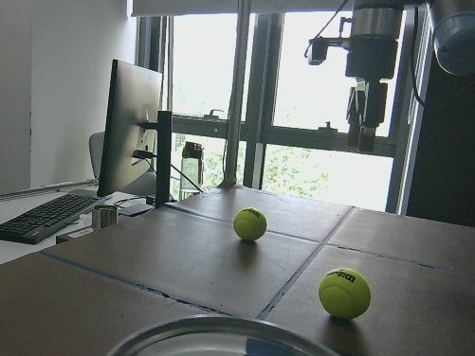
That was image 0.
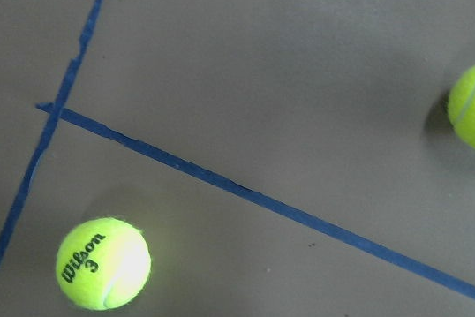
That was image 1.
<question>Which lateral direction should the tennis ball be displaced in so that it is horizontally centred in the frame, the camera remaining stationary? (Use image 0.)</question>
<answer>Left.</answer>
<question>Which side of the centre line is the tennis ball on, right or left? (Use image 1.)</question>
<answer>Left.</answer>
